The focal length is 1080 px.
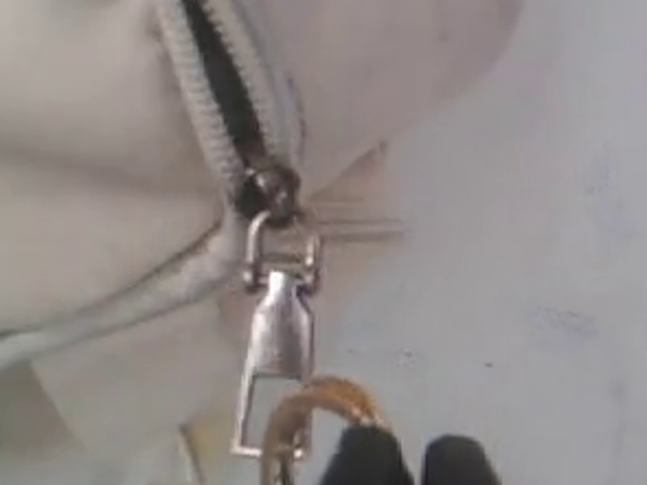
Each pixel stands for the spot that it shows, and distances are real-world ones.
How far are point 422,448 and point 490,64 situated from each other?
0.124 meters

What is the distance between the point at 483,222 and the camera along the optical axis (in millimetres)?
343

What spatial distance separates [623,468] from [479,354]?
0.224 ft

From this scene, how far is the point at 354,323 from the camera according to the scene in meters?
0.332

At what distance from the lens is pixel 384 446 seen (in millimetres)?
114

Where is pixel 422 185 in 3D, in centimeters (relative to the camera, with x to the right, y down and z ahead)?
(3.1, -1.8, 33.6)

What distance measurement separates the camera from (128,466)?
31.3 centimetres

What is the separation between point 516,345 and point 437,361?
0.092 feet

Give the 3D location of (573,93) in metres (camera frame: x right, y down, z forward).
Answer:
(0.082, -0.049, 0.350)

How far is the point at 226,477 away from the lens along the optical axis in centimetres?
32.3

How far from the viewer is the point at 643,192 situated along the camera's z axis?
0.359 meters

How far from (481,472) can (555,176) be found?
0.840 ft

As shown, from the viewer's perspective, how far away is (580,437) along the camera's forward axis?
1.169 ft

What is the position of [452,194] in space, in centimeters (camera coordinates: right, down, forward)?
(4.1, -1.5, 33.9)

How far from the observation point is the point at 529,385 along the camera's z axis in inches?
13.77

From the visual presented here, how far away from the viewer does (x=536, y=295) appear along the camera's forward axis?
1.146 feet
